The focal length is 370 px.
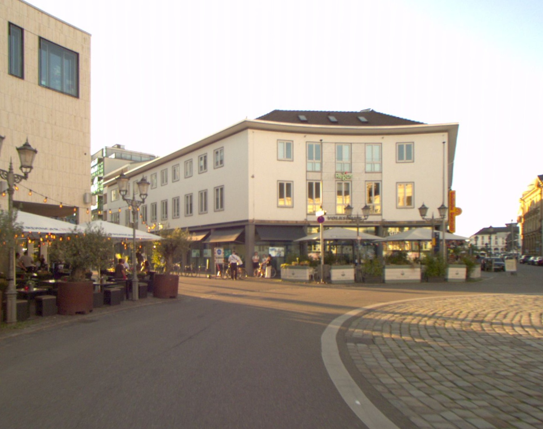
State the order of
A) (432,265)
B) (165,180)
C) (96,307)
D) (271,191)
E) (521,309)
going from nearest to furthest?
(96,307) < (521,309) < (432,265) < (271,191) < (165,180)

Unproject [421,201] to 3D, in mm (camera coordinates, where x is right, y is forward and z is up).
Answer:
(11005, 30851, 830)

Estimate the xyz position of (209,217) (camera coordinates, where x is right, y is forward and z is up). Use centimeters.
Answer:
(-526, 2995, -23)

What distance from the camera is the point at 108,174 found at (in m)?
55.3

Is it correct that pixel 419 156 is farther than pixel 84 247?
Yes

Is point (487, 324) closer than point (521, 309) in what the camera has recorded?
Yes

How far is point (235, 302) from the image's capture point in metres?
13.1

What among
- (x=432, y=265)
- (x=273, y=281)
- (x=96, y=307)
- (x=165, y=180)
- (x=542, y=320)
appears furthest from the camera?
(x=165, y=180)

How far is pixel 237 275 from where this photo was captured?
23.4m

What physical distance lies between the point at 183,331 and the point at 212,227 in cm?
2281

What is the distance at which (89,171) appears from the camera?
63.8 ft

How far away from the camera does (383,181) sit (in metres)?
30.9

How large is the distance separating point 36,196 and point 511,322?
1908 centimetres

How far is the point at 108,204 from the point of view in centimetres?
5516

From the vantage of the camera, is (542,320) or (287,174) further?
(287,174)

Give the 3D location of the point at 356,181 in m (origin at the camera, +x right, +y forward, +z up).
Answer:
(6.16, 30.54, 2.38)

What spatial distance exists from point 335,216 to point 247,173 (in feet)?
25.1

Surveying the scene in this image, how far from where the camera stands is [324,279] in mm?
21610

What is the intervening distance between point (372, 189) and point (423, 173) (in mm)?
4577

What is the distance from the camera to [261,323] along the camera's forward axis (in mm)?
9137

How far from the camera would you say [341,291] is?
17.4 m

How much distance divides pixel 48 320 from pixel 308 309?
297 inches

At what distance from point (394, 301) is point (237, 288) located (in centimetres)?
749
